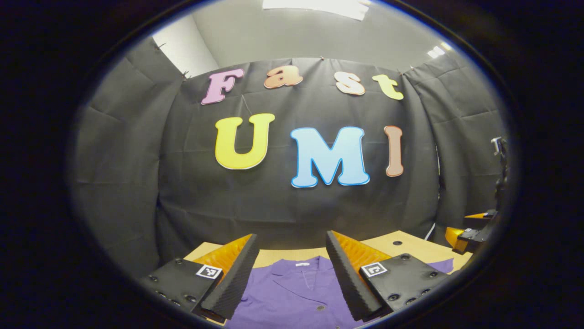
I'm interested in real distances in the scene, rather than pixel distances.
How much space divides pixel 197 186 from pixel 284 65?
3.343ft

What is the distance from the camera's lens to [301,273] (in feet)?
1.311

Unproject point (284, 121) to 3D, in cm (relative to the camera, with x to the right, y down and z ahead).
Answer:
(-3.7, -26.9, 70.8)

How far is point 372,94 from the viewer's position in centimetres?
70.2

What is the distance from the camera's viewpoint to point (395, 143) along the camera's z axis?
0.659 m

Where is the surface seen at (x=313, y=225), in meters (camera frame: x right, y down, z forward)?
(0.107, 0.313, 0.657)

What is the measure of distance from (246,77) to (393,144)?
3.327 feet

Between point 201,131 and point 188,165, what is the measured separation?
23.4 centimetres

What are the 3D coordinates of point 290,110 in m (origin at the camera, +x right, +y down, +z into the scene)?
(-0.004, -0.343, 0.713)

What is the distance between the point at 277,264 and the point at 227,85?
1190mm

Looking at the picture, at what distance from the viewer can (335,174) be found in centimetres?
66.5

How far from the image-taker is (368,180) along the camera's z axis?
661mm

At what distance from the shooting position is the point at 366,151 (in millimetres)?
670

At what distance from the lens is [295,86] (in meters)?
0.728

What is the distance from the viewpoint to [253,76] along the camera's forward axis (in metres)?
0.752

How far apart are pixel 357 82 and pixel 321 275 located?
3.837 feet

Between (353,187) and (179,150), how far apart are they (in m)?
1.021

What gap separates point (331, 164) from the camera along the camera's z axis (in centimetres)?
66.1
